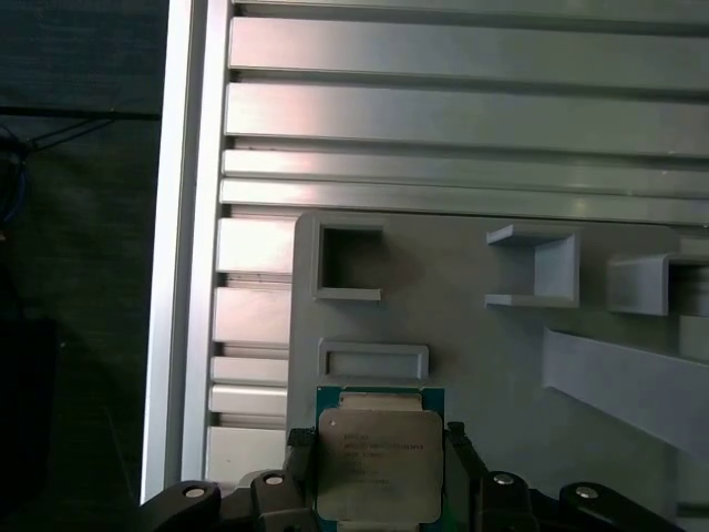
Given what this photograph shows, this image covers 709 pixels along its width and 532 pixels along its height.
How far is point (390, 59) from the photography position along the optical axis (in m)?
0.26

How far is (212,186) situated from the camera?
25.4cm

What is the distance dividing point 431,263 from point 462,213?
1.40 inches

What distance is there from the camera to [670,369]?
14.9 centimetres

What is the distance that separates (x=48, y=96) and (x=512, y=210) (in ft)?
4.34

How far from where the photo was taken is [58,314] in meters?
1.12

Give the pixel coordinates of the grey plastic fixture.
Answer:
(499, 355)

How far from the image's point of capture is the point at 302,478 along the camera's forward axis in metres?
0.12

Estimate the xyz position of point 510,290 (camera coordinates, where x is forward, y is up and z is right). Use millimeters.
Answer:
(245, -11, 88)

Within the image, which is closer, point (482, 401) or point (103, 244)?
point (482, 401)

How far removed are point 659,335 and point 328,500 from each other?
0.21 m

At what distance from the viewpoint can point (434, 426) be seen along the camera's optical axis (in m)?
0.15

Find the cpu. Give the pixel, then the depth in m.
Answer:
(376, 459), 0.148 m

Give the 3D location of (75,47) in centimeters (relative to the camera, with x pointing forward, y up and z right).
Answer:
(114.5, 58.9, -72.8)

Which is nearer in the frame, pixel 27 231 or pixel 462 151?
pixel 462 151

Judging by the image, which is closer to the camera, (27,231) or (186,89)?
(186,89)

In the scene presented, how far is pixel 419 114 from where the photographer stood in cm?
25.5

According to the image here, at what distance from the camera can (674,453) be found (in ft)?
0.80

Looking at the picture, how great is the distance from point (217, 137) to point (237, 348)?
123 mm
